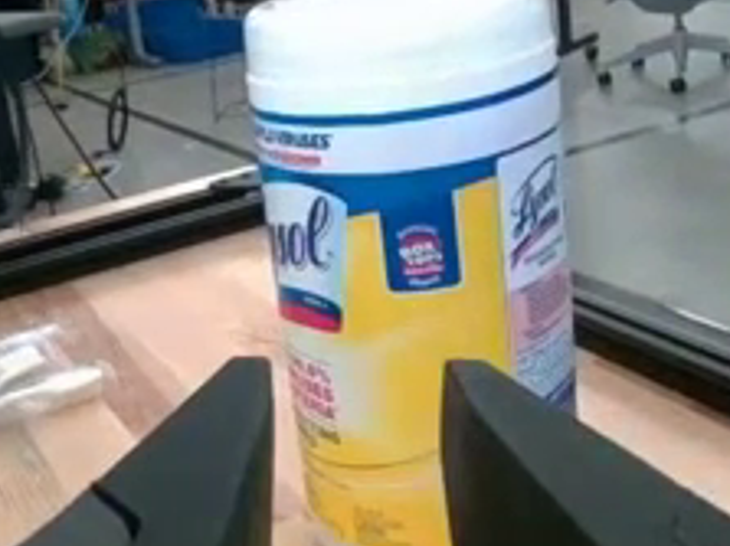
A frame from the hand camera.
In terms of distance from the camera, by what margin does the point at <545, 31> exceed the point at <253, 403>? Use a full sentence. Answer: Seen from the camera, the point at <545, 31> lies further off than the point at <253, 403> by about 263 millimeters.
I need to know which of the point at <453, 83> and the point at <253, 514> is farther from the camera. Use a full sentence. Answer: For the point at <453, 83> versus the point at <253, 514>, the deeper object is the point at <453, 83>.
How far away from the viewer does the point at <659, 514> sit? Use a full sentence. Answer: Measured from the camera, the point at <659, 514> is 74 millimeters away.
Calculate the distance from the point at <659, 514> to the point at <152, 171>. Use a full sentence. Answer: The distance separating the point at <659, 514> and the point at <152, 171> is roughly 4157 millimeters.
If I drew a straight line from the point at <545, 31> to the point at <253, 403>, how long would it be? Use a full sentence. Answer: The estimated distance from the point at <253, 403> to the point at <545, 31> is 287 millimeters.
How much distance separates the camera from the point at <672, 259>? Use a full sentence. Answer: The point at <672, 259> appears at a camera distance of 2971 millimeters.
